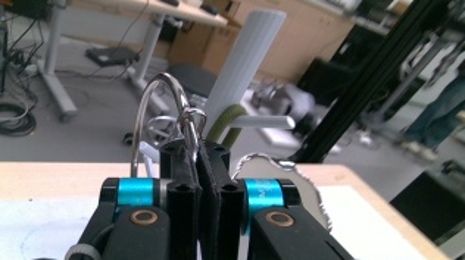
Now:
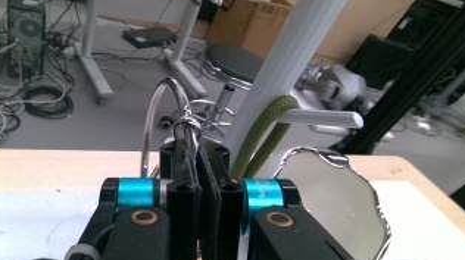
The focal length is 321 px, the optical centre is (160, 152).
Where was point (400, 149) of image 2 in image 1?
[346, 160]
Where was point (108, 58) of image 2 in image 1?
[71, 75]
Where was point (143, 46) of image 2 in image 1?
[106, 64]
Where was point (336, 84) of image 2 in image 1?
[288, 102]
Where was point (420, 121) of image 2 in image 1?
[362, 135]
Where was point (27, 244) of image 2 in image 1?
[1, 251]
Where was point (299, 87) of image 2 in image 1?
[255, 104]
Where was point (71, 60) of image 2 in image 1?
[33, 78]
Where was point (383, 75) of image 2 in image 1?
[329, 94]
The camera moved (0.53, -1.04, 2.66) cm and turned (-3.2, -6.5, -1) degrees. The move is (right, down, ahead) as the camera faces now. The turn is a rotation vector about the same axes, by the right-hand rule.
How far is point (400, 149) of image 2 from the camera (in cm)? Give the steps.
In image 1: (346, 160)
Lens distortion: small
Without the rotation = (346, 160) rotated by (3.2, 6.5, 1) degrees = (398, 146)
Shift in y = 146 - 149 = -3 px, too small to triangulate
Depth by eye ≈ 220.2 cm
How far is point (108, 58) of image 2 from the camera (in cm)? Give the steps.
In image 1: (71, 75)
Lens distortion: small
Without the rotation = (71, 75) rotated by (3.2, 6.5, 1) degrees = (110, 57)
Shift in x = 110 - 108 = 2 px, too small to triangulate
Depth by eye ≈ 193.9 cm
